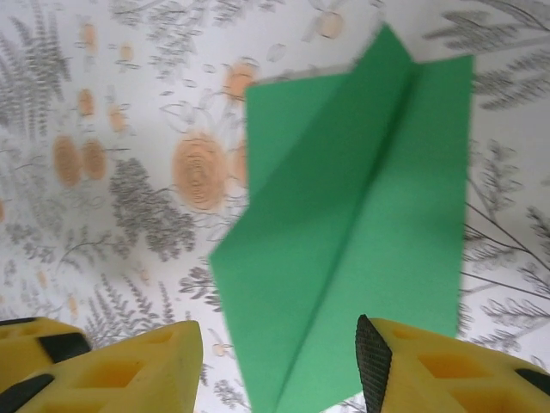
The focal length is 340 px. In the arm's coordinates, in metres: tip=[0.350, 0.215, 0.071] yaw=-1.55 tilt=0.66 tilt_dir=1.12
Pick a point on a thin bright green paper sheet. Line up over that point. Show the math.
Thin bright green paper sheet: pixel (348, 231)
Spot straight below the gripper: (358, 272)
Gap right in the picture ≈ -0.005 m
Gap up in the picture ≈ 0.017 m
Picture right, in the arm's axes = (cos(yaw), sin(yaw)) = (cos(-1.55), sin(-1.55)) = (0.021, -1.000)
Picture up, in the arm's axes = (-sin(yaw), cos(yaw)) = (1.000, 0.021)
Move = gap right × picture right + gap up × picture up = -0.005 × (0.021, -1.000) + 0.017 × (1.000, 0.021) = (0.017, 0.005) m
New position = tip + move = (0.350, 0.215) + (0.017, 0.005) = (0.367, 0.220) m
Distance to move = √(0.017² + 0.005²) = 0.018 m
Lined up to begin with (within 0.02 m)? 0.018 < 0.02, so yes
